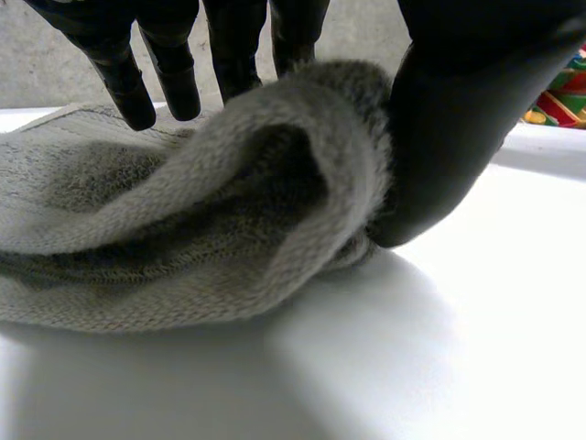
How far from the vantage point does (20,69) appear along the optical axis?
0.57 m

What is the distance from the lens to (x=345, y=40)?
3.080ft

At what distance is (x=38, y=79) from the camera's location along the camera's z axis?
1.932ft

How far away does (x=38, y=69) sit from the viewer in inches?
23.03

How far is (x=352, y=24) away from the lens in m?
0.93

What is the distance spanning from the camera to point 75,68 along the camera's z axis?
61.3 centimetres

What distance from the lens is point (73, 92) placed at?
0.62 metres
